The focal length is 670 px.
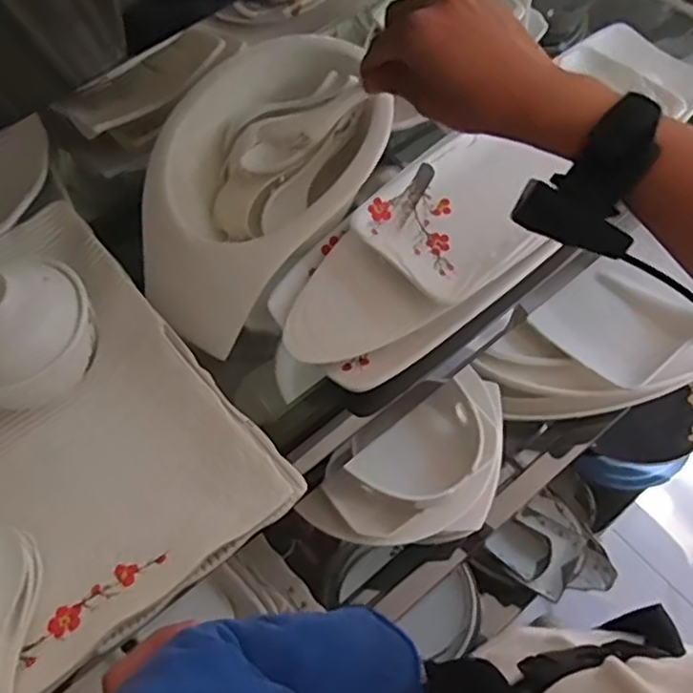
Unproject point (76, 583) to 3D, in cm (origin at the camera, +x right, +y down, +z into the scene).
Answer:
(-17.4, 15.3, 42.9)

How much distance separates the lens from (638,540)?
1.365 metres

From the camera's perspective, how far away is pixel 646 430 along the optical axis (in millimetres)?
1205

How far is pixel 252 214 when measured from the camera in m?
0.551

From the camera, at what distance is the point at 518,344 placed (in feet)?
2.690

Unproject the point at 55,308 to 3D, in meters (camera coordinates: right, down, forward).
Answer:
(-0.196, -0.025, 0.450)

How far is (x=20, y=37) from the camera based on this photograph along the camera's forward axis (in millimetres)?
568

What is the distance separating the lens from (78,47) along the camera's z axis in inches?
24.01

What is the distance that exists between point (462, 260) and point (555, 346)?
13.21 inches

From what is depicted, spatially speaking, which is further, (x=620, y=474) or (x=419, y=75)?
(x=620, y=474)

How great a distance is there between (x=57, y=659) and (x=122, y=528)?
8.5 cm

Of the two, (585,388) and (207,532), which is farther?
(585,388)

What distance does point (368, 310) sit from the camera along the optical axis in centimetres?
53.1

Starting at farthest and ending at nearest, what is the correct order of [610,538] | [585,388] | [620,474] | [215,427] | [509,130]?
[610,538], [620,474], [585,388], [215,427], [509,130]

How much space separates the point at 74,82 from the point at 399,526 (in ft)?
1.707

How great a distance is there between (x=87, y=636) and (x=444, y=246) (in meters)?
0.368

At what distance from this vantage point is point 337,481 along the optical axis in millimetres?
674

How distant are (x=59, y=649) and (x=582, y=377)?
60.3cm

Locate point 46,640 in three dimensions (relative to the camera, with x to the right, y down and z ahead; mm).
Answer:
(-183, 179, 407)

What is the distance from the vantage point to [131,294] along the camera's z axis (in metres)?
0.511

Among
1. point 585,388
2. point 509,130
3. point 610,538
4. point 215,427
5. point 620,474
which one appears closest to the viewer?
point 509,130

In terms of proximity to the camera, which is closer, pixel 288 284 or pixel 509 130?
pixel 509 130

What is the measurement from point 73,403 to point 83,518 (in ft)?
0.287
